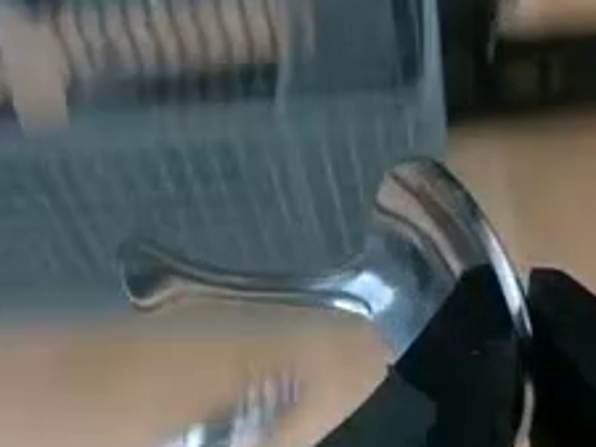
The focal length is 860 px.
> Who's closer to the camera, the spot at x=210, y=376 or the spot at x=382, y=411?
The spot at x=382, y=411.
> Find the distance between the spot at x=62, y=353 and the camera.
About 44.5cm.
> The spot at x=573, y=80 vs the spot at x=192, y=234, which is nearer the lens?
The spot at x=192, y=234.
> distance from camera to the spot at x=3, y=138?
About 35.3cm.
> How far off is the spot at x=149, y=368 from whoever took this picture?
About 42.7cm.
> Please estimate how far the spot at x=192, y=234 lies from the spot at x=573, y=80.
About 24.3cm.
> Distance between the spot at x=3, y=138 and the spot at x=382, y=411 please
About 31.2cm.
